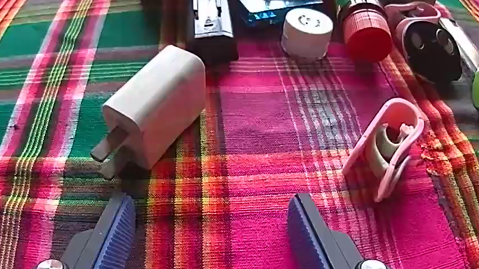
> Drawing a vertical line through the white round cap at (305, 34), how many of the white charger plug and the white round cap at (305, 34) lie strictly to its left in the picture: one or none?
one
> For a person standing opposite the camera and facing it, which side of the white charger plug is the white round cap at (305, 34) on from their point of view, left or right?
left
